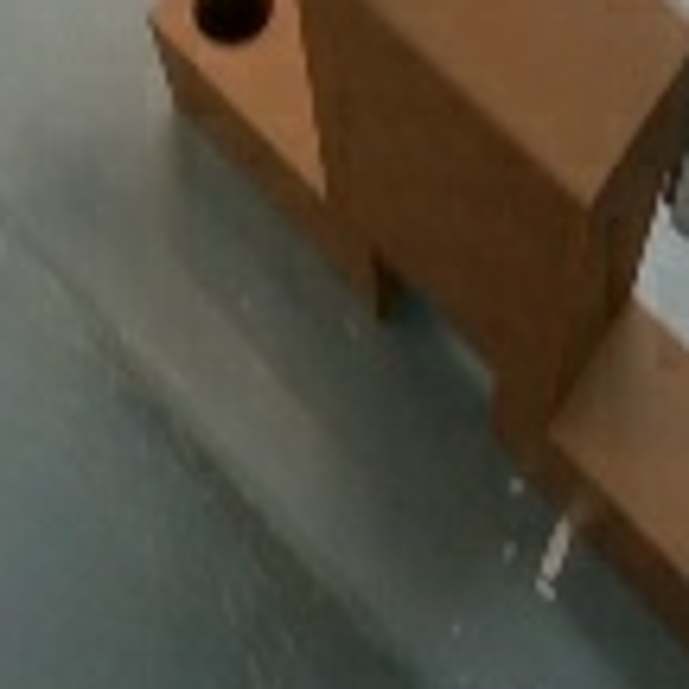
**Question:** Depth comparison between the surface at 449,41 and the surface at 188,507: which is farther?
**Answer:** The surface at 188,507.

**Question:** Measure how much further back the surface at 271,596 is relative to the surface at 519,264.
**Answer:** 0.045 m.

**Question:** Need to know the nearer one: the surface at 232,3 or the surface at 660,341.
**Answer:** The surface at 660,341.

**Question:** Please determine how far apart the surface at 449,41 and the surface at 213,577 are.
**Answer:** 0.100 m.

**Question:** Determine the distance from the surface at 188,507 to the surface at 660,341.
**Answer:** 0.101 m.

